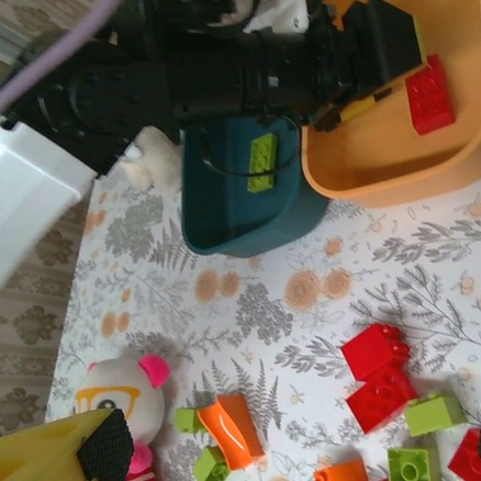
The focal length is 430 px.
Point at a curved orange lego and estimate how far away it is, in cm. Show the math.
Location: (225, 420)
Edge pixels: (216, 399), (254, 461)
Apparent size = sqrt((254 - 216)**2 + (461 - 399)**2) = 73 px
True size ~ 6.7 cm
Distance from the camera = focal length * true size / apparent size = 430 * 6.7 / 73 = 39.5 cm
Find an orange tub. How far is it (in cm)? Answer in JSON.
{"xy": [375, 161], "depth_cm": 41.0}
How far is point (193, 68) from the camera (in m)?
0.26
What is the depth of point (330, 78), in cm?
29.1
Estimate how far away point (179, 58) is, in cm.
25.2
